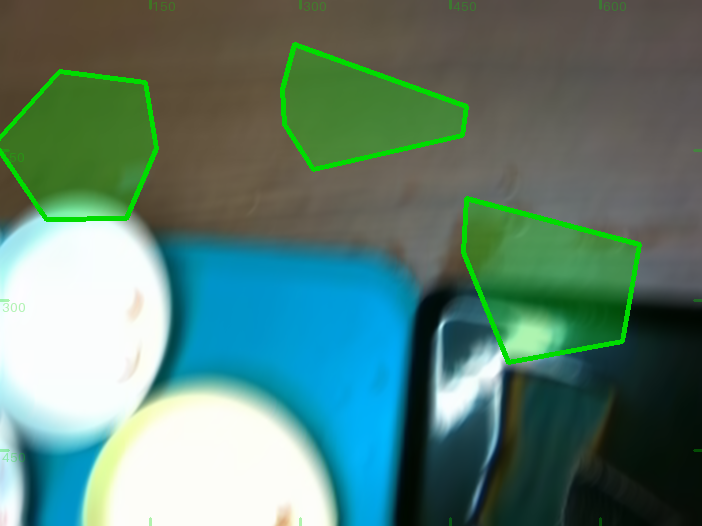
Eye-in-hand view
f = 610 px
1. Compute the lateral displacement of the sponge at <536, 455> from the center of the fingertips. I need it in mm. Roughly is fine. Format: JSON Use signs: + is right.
{"right_mm": 148}
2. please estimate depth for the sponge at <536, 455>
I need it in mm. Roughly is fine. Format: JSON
{"value_mm": 338}
